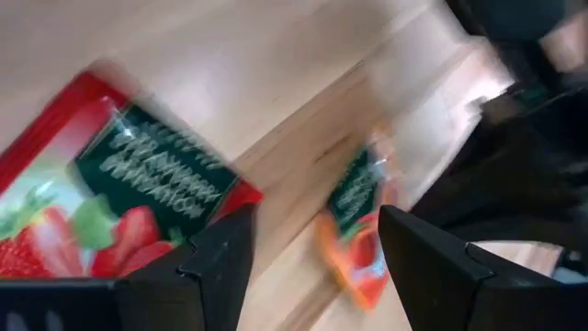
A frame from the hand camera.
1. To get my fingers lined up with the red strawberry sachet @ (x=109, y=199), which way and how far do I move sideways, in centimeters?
My estimate is 6.0 cm left.
